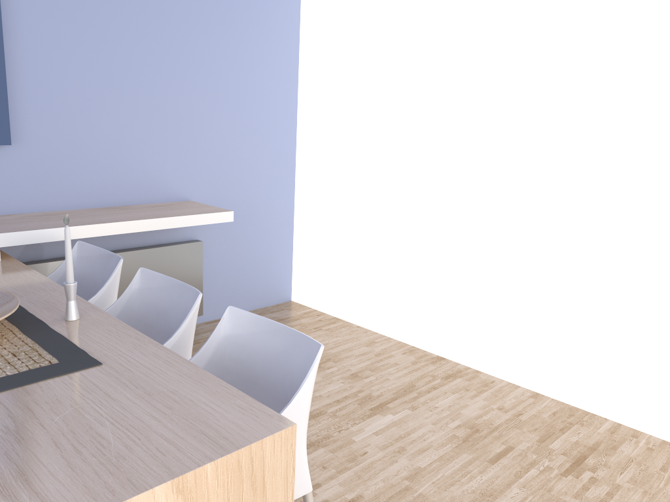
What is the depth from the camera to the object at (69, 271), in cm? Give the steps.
Edges: (66, 214), (72, 320)
Real size across the view ≈ 34.1 cm
Apparent size = √((72 − 66)² + (320 − 214)²) = 106 px
Focal length ≈ 580 px
Distance = focal length × real size ÷ apparent size = 580 × 34.1 ÷ 106 = 186.6 cm
